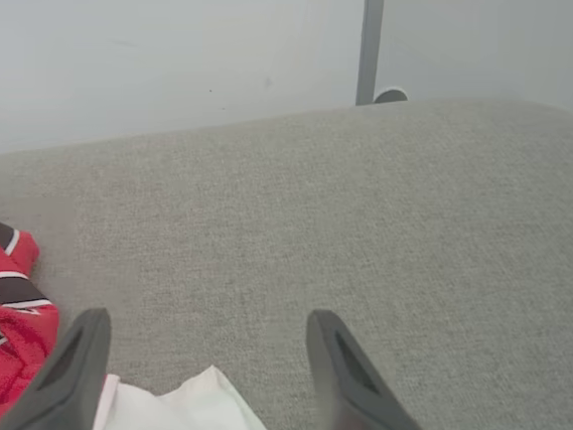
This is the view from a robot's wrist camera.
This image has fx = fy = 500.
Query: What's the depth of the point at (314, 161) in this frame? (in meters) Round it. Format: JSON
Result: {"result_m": 0.35}
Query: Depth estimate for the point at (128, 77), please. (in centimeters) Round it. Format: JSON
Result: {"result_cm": 53}
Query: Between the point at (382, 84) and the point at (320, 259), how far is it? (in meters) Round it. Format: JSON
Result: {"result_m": 0.40}
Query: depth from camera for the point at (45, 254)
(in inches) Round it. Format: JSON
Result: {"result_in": 11}
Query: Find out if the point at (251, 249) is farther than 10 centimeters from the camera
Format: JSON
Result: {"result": true}
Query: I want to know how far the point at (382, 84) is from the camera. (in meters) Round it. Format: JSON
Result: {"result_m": 0.62}
